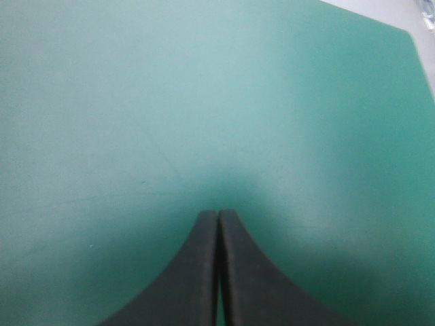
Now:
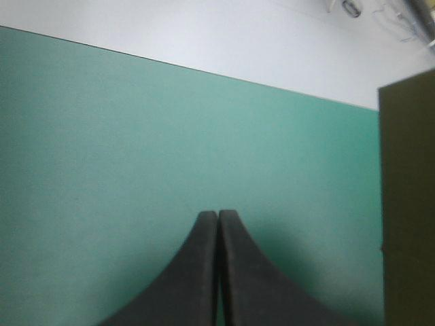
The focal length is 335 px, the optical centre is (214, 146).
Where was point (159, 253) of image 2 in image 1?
[109, 201]
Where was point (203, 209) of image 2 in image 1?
[168, 140]
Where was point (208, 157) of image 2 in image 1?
[171, 71]
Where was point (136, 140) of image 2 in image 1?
[64, 44]
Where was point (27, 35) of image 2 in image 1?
out of view
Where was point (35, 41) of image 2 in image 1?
out of view
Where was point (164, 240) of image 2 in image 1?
[115, 183]
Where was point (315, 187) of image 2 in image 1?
[302, 110]
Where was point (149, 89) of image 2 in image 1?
out of view
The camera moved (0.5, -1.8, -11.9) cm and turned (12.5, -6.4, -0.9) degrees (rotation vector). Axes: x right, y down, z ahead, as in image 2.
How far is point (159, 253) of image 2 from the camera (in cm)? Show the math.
Same point in image 1: (109, 201)
Lens distortion: small
With the camera's turn undone = (109, 201) rotated by (-12.5, 6.4, 0.9) degrees = (142, 276)
Disparity in y = 276 - 253 = 23 px
Pixels from centre = 276 - 146 = 130 px
Depth = (focal length · move down - pixels from centre · move ahead) / disparity = (335 · (-1.8) - 130 · (-11.9)) / 23 = (-603 - (-1547)) / 23 = 944 / 23 = 41.0 cm
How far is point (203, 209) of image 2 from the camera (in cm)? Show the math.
Same point in image 1: (168, 140)
Lens distortion: small
With the camera's turn undone = (168, 140) rotated by (-12.5, 6.4, 0.9) degrees = (205, 213)
Disparity in y = 213 - 209 = 4 px, too small to triangulate
Depth by eye ≈ 46.8 cm
